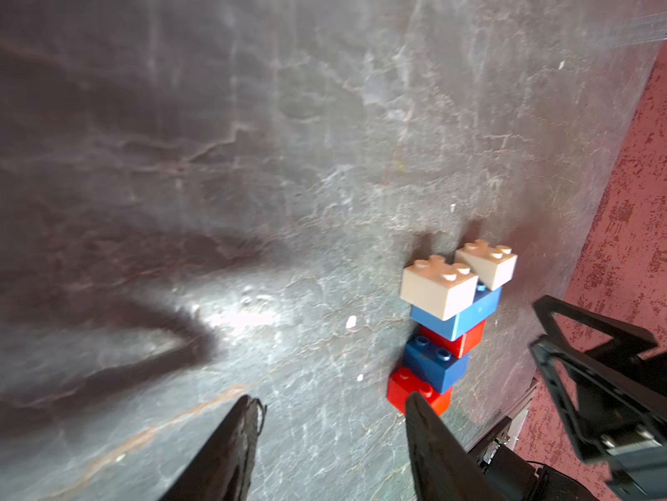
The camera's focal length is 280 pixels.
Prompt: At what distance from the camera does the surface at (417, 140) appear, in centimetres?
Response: 15.0 centimetres

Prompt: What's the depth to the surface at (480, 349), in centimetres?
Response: 32.3 centimetres

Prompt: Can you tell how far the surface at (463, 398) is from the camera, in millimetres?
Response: 333 millimetres

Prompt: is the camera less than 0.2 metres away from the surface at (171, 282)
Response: Yes

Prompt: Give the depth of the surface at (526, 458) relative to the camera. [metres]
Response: 0.697 metres

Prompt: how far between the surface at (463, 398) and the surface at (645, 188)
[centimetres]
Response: 60.3 centimetres

